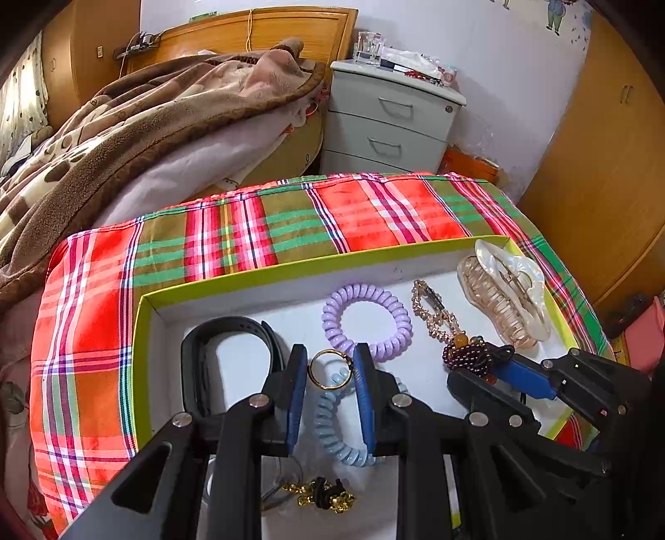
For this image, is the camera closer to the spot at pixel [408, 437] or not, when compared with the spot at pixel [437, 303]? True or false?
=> True.
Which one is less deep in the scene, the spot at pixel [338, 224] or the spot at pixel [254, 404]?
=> The spot at pixel [254, 404].
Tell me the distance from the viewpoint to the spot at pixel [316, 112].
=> 26.0 inches.
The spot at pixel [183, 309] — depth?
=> 5.0 inches.
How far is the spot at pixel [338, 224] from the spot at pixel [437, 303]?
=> 3.7 inches.
